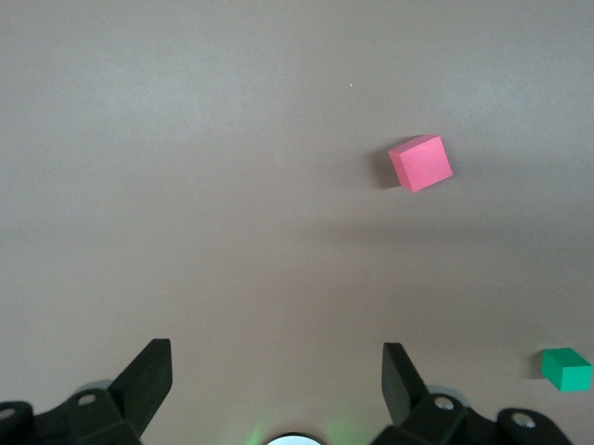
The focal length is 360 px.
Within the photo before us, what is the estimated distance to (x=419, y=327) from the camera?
631 millimetres

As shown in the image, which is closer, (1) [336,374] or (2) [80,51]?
(2) [80,51]

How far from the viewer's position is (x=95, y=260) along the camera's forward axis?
1.950 ft

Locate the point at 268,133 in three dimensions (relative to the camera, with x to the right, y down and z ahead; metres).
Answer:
(-0.047, -0.139, 0.540)

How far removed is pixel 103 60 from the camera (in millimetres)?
511

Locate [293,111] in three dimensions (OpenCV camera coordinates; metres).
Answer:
(-0.009, -0.170, 0.531)

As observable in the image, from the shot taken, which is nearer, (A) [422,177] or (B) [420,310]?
(A) [422,177]

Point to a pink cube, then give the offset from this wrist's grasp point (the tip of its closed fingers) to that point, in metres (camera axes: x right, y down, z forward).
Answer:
(419,162), offset (0.175, -0.150, 0.329)

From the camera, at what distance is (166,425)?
0.69 m

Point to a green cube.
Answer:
(566, 368)

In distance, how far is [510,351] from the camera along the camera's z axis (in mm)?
645

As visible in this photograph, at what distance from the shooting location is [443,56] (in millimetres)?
511

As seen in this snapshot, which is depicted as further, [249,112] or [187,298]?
[187,298]

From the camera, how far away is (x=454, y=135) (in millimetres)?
541

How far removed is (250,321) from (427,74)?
19.02 inches

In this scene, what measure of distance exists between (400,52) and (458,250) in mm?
323

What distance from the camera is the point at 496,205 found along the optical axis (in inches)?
22.48

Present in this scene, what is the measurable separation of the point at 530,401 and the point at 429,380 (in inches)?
8.03

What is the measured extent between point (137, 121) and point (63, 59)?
0.424ft
